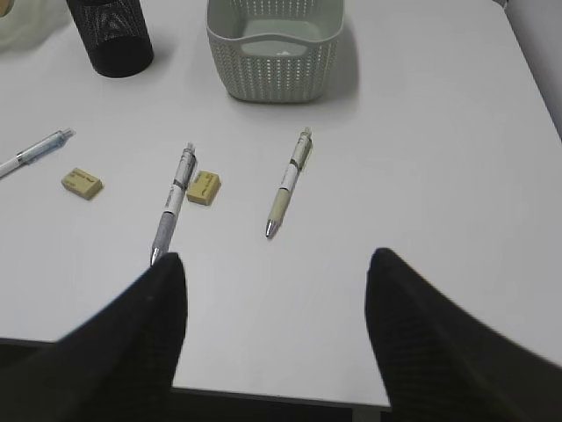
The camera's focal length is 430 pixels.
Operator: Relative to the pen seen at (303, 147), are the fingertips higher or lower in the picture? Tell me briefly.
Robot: In the picture, the fingertips appear lower than the pen seen at (303, 147).
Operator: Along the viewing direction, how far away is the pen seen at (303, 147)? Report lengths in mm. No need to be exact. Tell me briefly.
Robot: Close to 448 mm.
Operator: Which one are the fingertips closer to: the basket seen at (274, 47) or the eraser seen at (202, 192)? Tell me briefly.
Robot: the eraser
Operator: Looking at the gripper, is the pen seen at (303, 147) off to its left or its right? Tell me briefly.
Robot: My answer: right.
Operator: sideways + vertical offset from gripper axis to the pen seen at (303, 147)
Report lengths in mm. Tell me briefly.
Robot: The gripper should go 32 mm right and 67 mm down.
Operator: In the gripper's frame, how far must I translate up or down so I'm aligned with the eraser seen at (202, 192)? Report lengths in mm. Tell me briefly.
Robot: Go 95 mm down.
